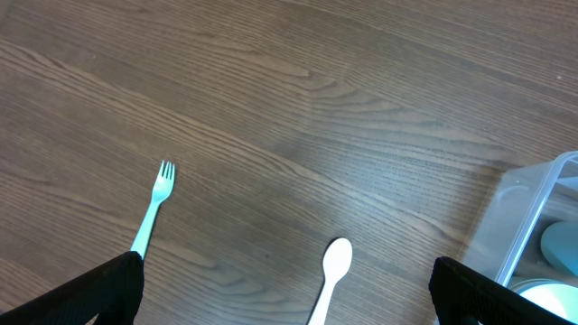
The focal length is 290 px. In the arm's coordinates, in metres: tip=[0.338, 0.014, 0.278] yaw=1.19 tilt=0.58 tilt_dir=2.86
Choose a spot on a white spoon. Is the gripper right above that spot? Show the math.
White spoon: at (338, 256)
Where the gripper would land: (302, 216)
Gap right in the image ≈ 0.044 m
Gap up in the image ≈ -0.049 m
Image right, in the arm's axes = (cos(yaw), sin(yaw)) = (cos(1.19), sin(1.19)) = (0.372, 0.928)
Image up, in the arm's axes = (-sin(yaw), cos(yaw)) = (-0.928, 0.372)
Move = gap right * image right + gap up * image up = 0.044 * (0.372, 0.928) + (-0.049) * (-0.928, 0.372) = (0.062, 0.023) m
Goal = tip + move = (0.338, 0.014) + (0.062, 0.023) = (0.400, 0.037) m
Distance to move = sqrt(0.062^2 + 0.023^2) = 0.066 m
Lined up (within 0.02 m)? 0.066 >= 0.02, so no
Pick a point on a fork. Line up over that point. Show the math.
Fork: at (165, 177)
Where the gripper would land: (302, 216)
Gap right in the image ≈ -0.183 m
Gap up in the image ≈ 0.047 m
Image right, in the arm's axes = (cos(yaw), sin(yaw)) = (cos(1.19), sin(1.19)) = (0.372, 0.928)
Image up, in the arm's axes = (-sin(yaw), cos(yaw)) = (-0.928, 0.372)
Move = gap right * image right + gap up * image up = -0.183 * (0.372, 0.928) + 0.047 * (-0.928, 0.372) = (-0.112, -0.152) m
Goal = tip + move = (0.338, 0.014) + (-0.112, -0.152) = (0.226, -0.138) m
Distance to move = sqrt((-0.112)^2 + (-0.152)^2) = 0.189 m
Lined up before the move (within 0.02 m)? 0.189 >= 0.02, so no
